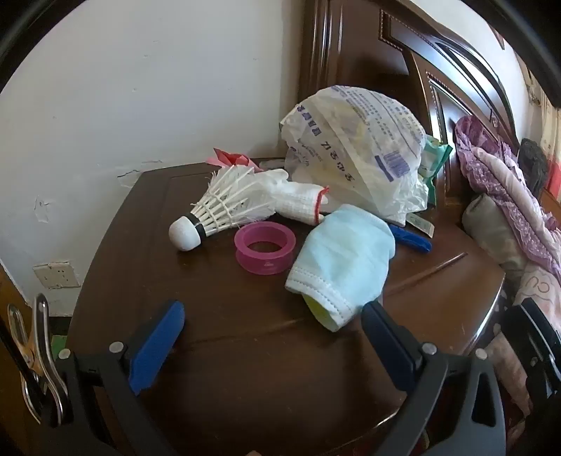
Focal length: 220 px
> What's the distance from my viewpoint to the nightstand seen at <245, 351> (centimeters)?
About 10.1 cm.
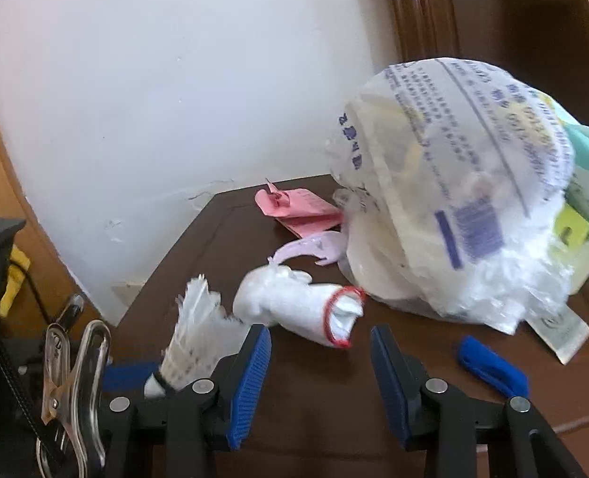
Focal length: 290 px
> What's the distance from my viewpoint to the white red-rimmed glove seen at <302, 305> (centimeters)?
About 14.8 cm.
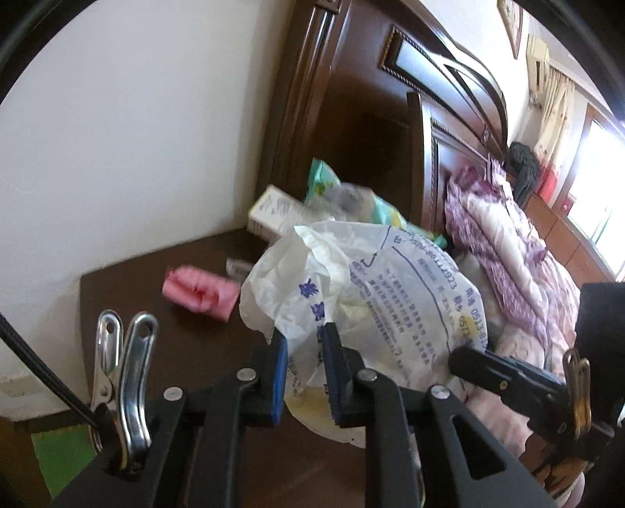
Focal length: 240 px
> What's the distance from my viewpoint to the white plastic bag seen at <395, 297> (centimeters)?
About 12.6 cm.
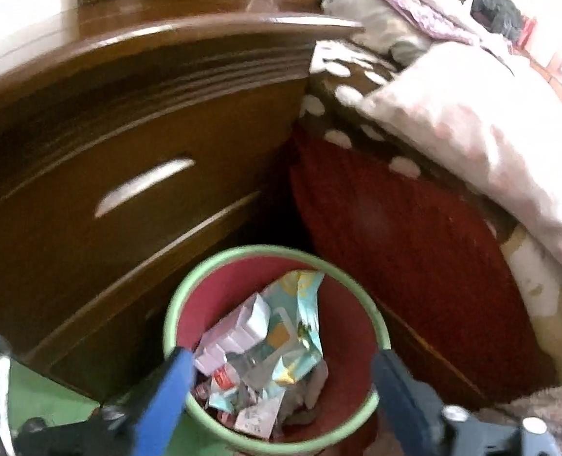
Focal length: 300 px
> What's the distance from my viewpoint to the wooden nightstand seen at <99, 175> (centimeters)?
About 17.4 cm.
